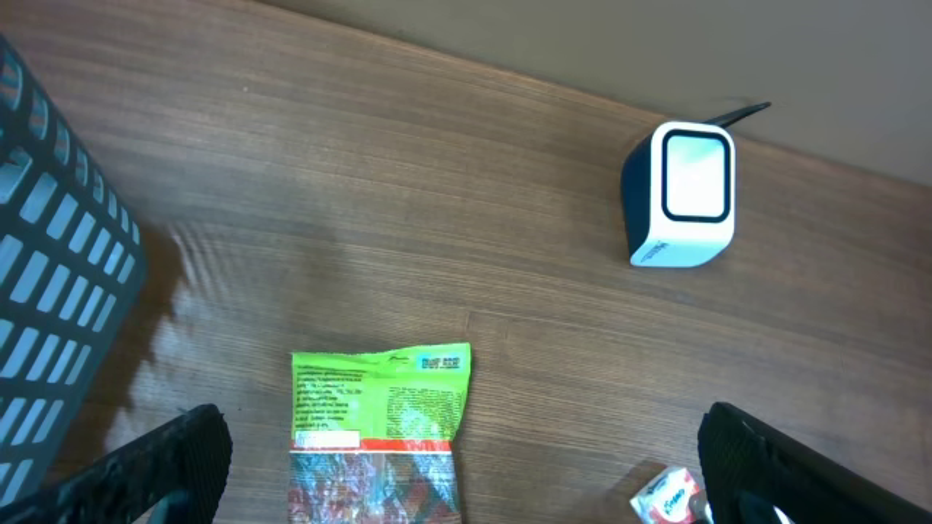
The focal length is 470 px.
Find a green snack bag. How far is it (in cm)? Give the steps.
Location: (380, 401)
Edges: (291, 433), (455, 433)
Size in the image = 455 - 291 = 164 px
True size ~ 12.2 cm
Depth = focal length * true size / size in the image = 470 * 12.2 / 164 = 35.0 cm
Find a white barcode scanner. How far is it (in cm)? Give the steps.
Location: (677, 172)
Edges: (625, 162), (735, 193)
Size in the image = sqrt((735 - 625)**2 + (193 - 162)**2) = 114 px
True size ~ 10.4 cm
Depth = focal length * true size / size in the image = 470 * 10.4 / 114 = 42.9 cm
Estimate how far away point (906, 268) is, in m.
0.544
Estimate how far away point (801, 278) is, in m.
0.510
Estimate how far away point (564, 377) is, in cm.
42.4
